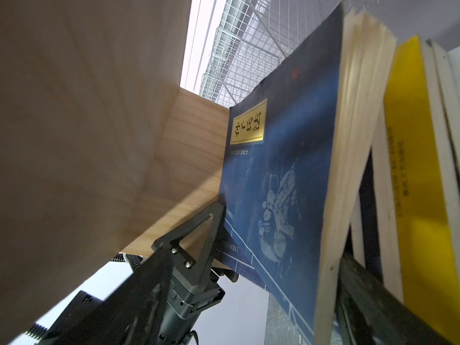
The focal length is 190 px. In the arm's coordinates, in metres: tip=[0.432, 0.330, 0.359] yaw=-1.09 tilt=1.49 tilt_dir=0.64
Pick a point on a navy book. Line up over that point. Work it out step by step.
Navy book: at (283, 178)
Spot straight below the gripper: (245, 276)
Gap right in the image ≈ 0.030 m
Gap up in the image ≈ 0.042 m
Image right, in the arm's axes = (cos(yaw), sin(yaw)) = (cos(-1.09), sin(-1.09)) = (0.462, -0.887)
Image up, in the arm's axes = (-sin(yaw), cos(yaw)) = (0.887, 0.462)
Move = gap right × image right + gap up × image up = 0.030 × (0.462, -0.887) + 0.042 × (0.887, 0.462) = (0.051, -0.007) m
Target = tip + move = (0.432, 0.330) + (0.051, -0.007) = (0.483, 0.323) m
Distance to move = √(0.051² + (-0.007)²) = 0.051 m
Already lined up (within 0.02 m)? 0.051 ≥ 0.02, so no
